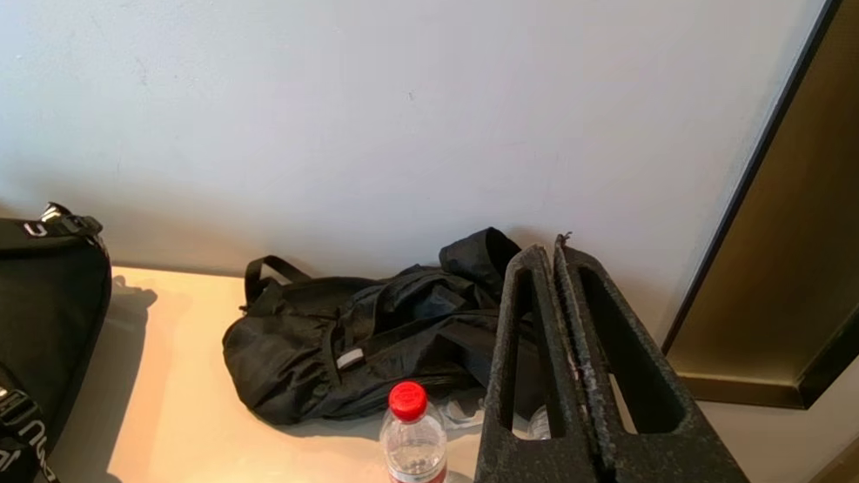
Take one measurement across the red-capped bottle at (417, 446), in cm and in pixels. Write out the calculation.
Actual span: about 5.5 cm
Opposite edges: (384, 448), (445, 446)
Apparent span = sqrt((445 - 384)^2 + (448 - 446)^2) = 61 px
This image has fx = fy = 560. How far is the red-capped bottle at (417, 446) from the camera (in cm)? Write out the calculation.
Depth = focal length * actual span / apparent span = 560 * 5.5 / 61 = 50.5 cm
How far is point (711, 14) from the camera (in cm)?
50.0
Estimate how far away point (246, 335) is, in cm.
66.3
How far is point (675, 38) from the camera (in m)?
0.521
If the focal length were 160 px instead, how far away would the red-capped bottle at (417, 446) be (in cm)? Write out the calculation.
Depth = focal length * actual span / apparent span = 160 * 5.5 / 61 = 14.4 cm
